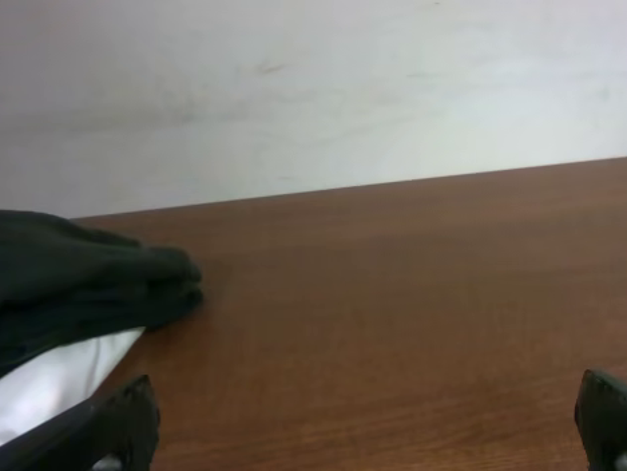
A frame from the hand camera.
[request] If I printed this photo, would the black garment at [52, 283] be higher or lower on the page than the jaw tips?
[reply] The black garment at [52, 283] is higher in the photo.
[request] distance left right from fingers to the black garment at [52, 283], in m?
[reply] My estimate is 0.206 m left.
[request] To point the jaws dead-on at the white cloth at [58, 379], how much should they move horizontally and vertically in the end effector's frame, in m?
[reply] Move 0.206 m left and 0.135 m down.
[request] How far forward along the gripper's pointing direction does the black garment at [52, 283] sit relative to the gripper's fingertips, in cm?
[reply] Around 16.8 cm to go.
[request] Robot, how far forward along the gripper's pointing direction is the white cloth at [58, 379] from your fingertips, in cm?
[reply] Looks like 14.4 cm.
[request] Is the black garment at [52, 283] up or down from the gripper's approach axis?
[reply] The gripper should go down.
